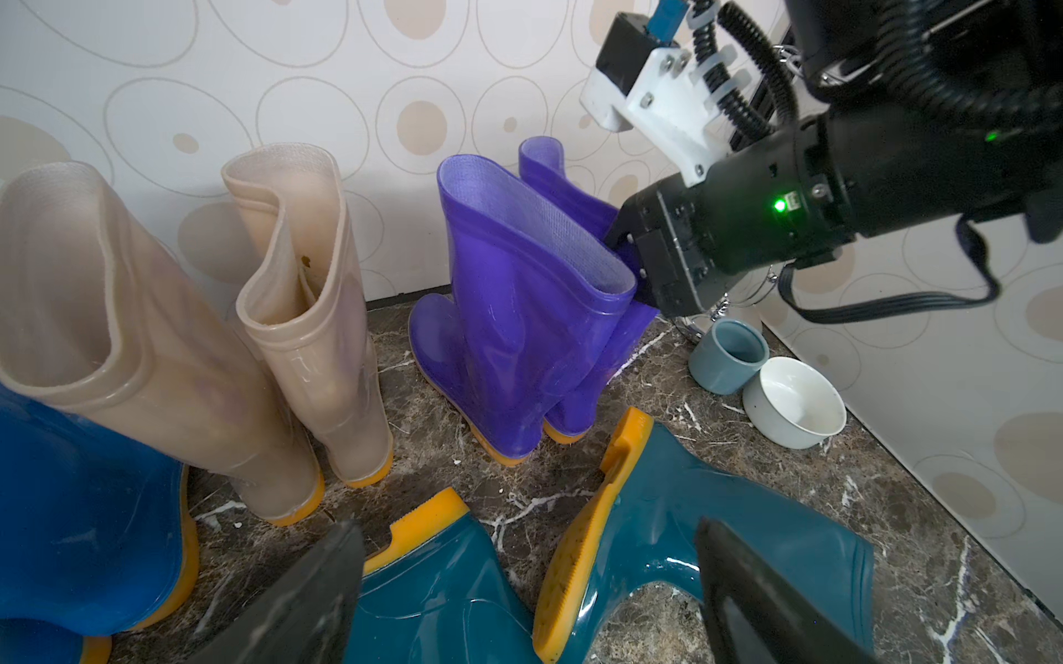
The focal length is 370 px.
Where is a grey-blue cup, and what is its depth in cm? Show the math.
Location: (732, 367)
Edge pixels: (703, 387), (751, 327)
Apparent size = sqrt((751 - 703)^2 + (387 - 327)^2) = 77 px
True size ≈ 10.0 cm
Depth = focal length * true size / apparent size = 370 * 10.0 / 77 = 48.1 cm
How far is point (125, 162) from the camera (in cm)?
34.1
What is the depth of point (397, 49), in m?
0.369
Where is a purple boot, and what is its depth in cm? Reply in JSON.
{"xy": [507, 347], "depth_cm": 27.7}
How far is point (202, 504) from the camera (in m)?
0.354
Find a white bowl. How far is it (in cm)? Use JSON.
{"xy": [791, 388], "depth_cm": 52.5}
